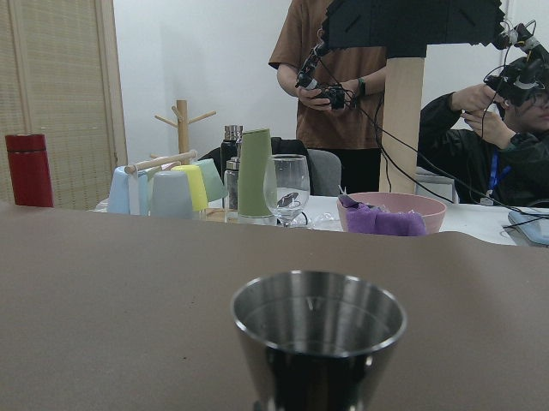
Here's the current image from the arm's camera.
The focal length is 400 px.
Operator: Check which of the spot at pixel 139,169 and the spot at pixel 302,131 is farther from the camera.
Robot: spot at pixel 302,131
Operator: The spot at pixel 87,51 is how far from the camera, in cm? Digits only.
Robot: 171.2
Operator: Calculate the distance from the spot at pixel 503,88 to the spot at pixel 302,131. I need it in cm. Digits only.
Robot: 77.7
